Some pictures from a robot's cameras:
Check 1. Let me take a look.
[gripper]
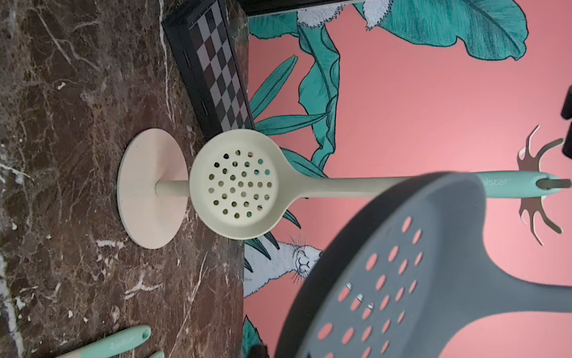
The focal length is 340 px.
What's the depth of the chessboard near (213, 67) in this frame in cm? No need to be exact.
49 cm
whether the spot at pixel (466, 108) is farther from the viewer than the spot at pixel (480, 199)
Yep
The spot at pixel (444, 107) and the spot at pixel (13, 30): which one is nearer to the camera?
The spot at pixel (13, 30)
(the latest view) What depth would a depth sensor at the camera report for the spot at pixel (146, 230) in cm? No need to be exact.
39 cm
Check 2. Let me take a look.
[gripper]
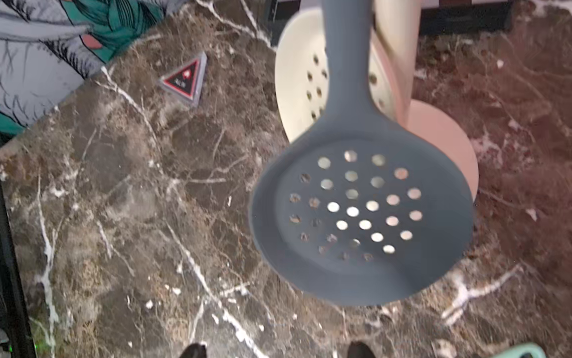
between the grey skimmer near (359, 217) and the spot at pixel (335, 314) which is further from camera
The spot at pixel (335, 314)
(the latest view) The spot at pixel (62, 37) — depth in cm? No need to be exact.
45 cm
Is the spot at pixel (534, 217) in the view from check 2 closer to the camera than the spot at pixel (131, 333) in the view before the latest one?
Yep
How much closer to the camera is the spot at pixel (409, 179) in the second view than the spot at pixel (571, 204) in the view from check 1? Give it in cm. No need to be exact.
48 cm
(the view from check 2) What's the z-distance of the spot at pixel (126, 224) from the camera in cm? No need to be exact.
36 cm
